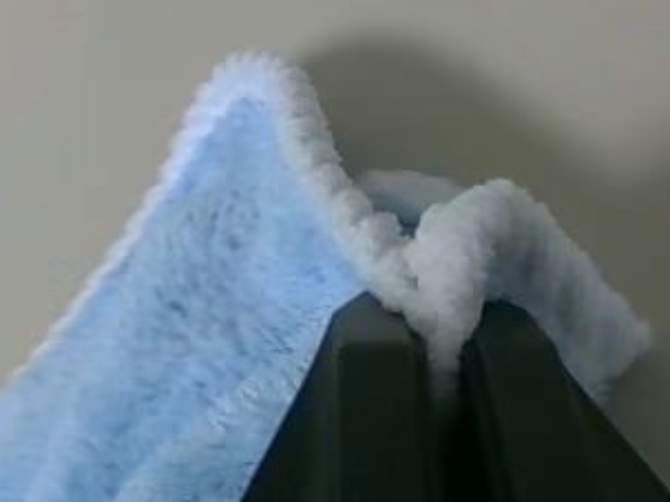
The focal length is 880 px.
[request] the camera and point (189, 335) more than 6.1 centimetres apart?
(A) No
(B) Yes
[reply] (B)
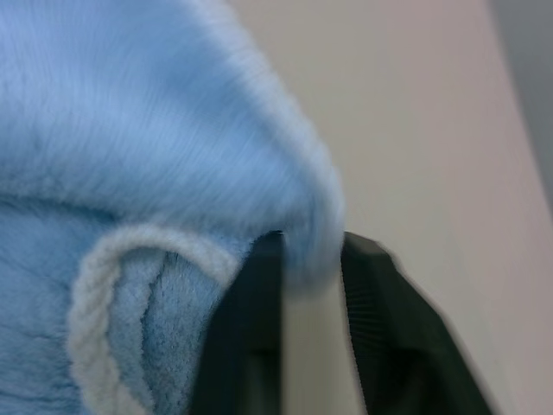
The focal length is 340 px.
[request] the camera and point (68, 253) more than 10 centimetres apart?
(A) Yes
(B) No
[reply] (B)
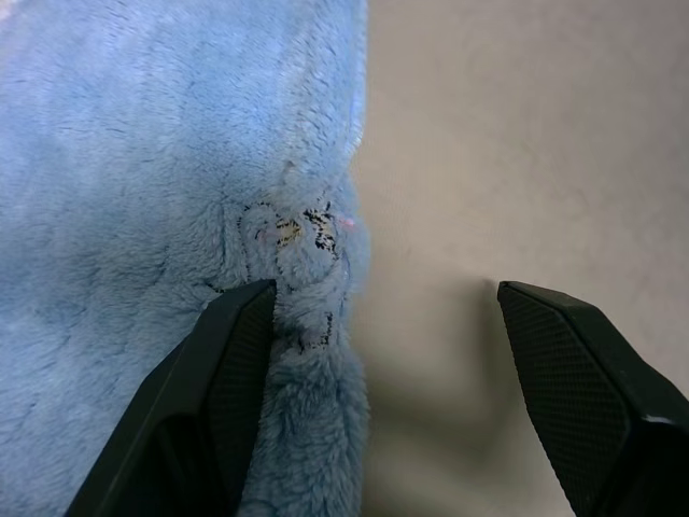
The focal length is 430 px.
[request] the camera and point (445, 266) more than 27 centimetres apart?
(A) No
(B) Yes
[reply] (A)
